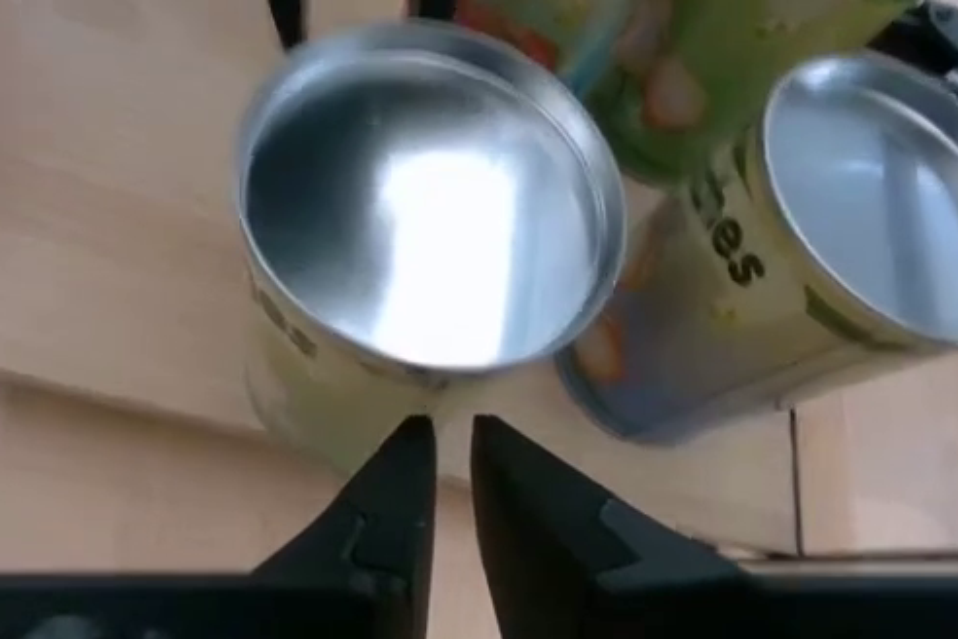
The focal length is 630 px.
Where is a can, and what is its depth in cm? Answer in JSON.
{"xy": [820, 269], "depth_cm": 11.8}
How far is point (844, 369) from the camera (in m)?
0.133
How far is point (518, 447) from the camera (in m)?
0.093
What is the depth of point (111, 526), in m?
0.205
